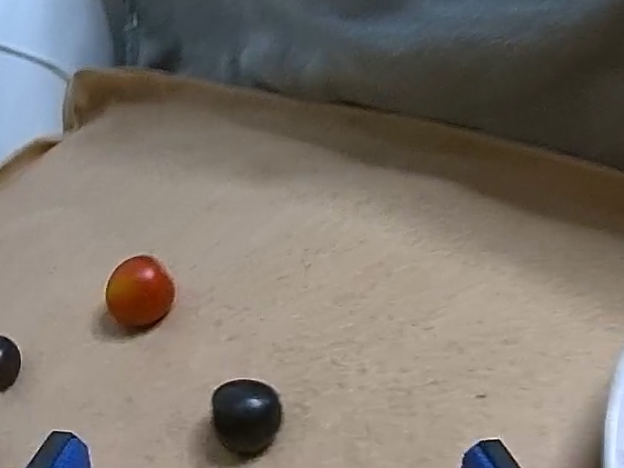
If objects in the photo were listed from top to bottom, which of the red fruit at (142, 289) or the dark fruit at (243, 408) would come earlier?
Answer: The red fruit
Approaching the dark fruit at (243, 408) to sweep it apart from the red fruit at (142, 289): come at it from the right or left, in camera terms?
Answer: Left
If this photo were printed on thin paper and viewed through the back against a light, would the dark fruit at (243, 408) appear to the right or left of the red fruit at (142, 289)?
Answer: Left
